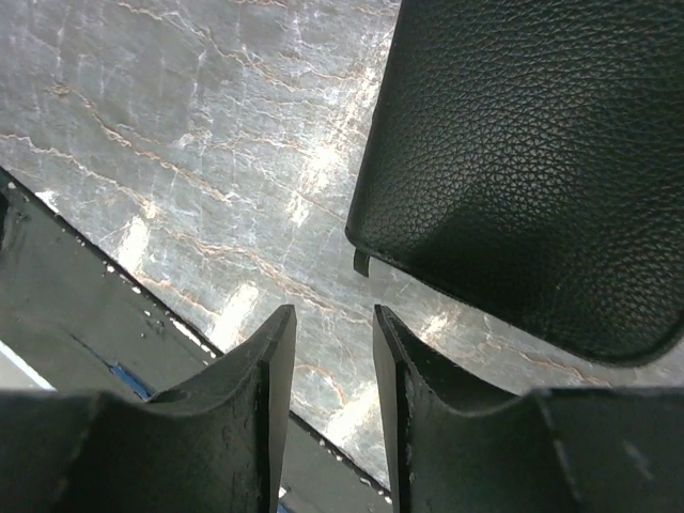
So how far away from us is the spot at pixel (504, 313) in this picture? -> approximately 4.9 inches
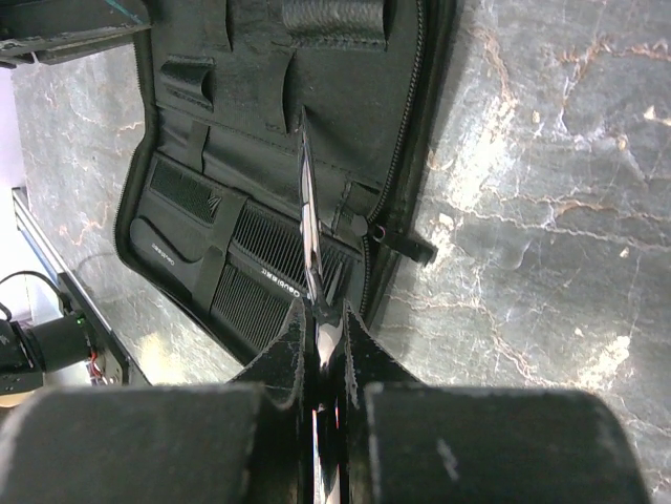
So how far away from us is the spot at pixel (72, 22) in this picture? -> approximately 9.1 inches
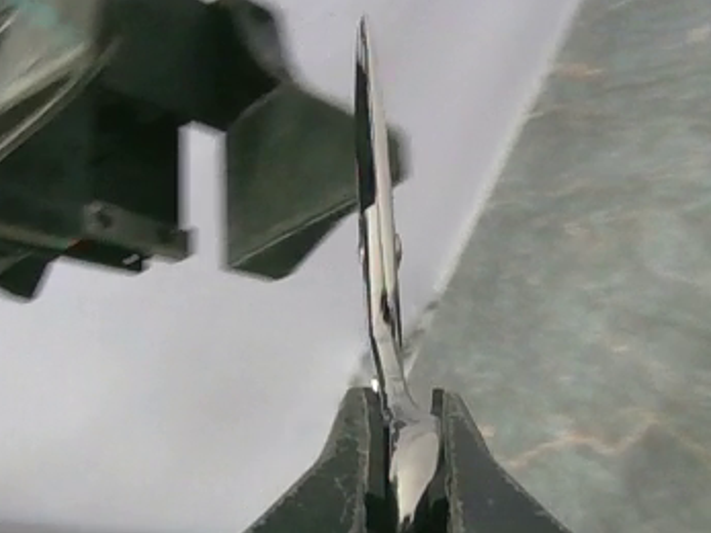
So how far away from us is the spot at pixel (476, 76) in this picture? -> approximately 27.7 inches
